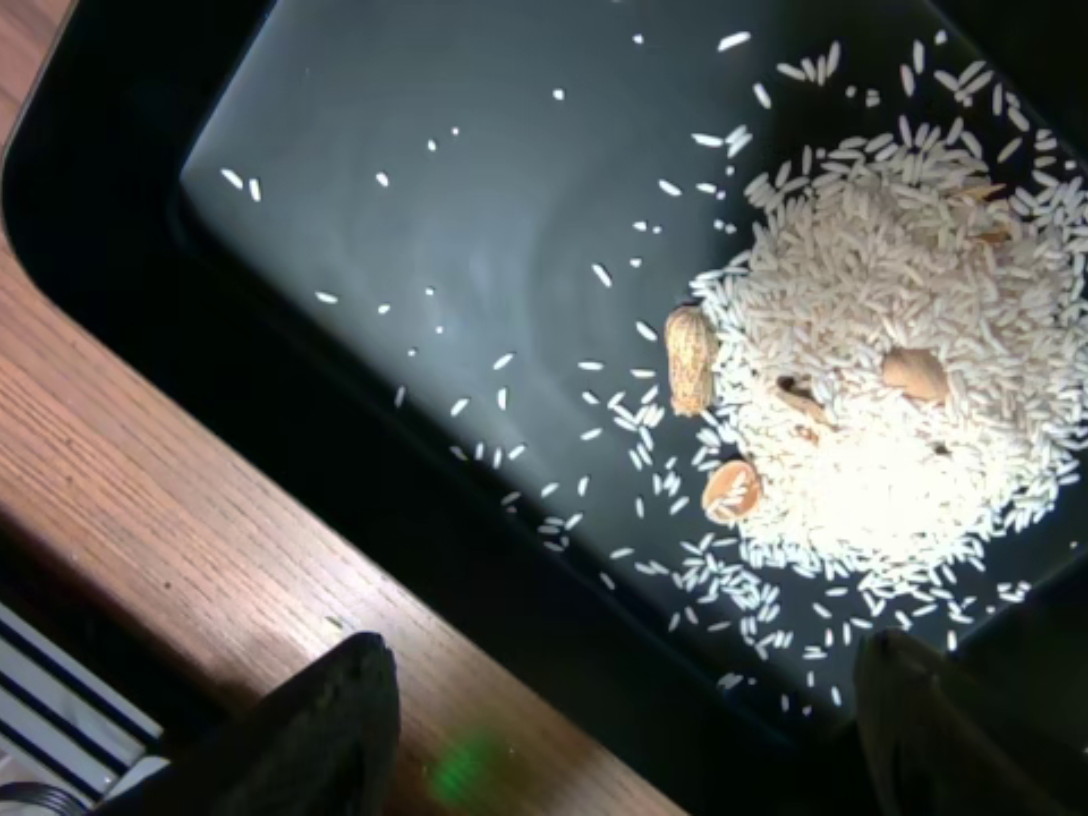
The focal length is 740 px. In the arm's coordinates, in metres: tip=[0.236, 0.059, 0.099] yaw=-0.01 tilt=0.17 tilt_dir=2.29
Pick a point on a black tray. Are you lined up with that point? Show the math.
Black tray: pixel (264, 370)
Going straight down, the gripper lands at: (664, 407)
Offset right in the picture: about -0.106 m
Offset up in the picture: about 0.009 m
Picture right, in the arm's axes = (cos(yaw), sin(yaw)) = (cos(-0.01), sin(-0.01)) = (1.000, -0.010)
Picture up, in the arm's axes = (-sin(yaw), cos(yaw)) = (0.010, 1.000)
Move = offset right * picture right + offset up * picture up = -0.106 * (1.000, -0.010) + 0.009 * (0.010, 1.000) = (-0.106, 0.010) m
Target = tip + move = (0.236, 0.059) + (-0.106, 0.010) = (0.130, 0.069) m
Distance to move = sqrt((-0.106)^2 + 0.010^2) = 0.106 m
Lined up (within 0.02 m)? 0.106 >= 0.02, so no
